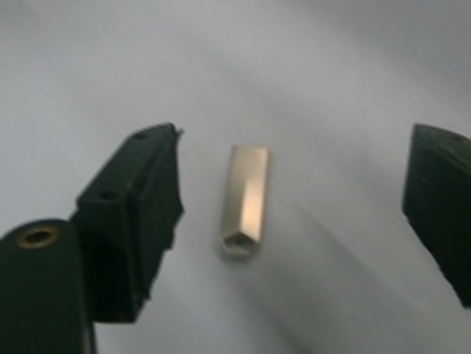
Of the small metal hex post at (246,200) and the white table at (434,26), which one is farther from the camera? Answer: My answer is the white table.
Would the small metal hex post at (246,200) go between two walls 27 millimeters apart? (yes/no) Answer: Yes.
